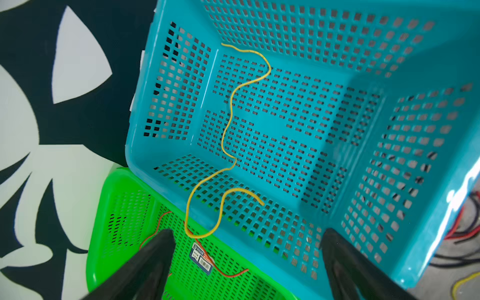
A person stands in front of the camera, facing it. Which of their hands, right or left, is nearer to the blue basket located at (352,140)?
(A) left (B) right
(A)
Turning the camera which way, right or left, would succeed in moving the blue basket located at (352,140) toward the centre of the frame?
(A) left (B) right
(B)
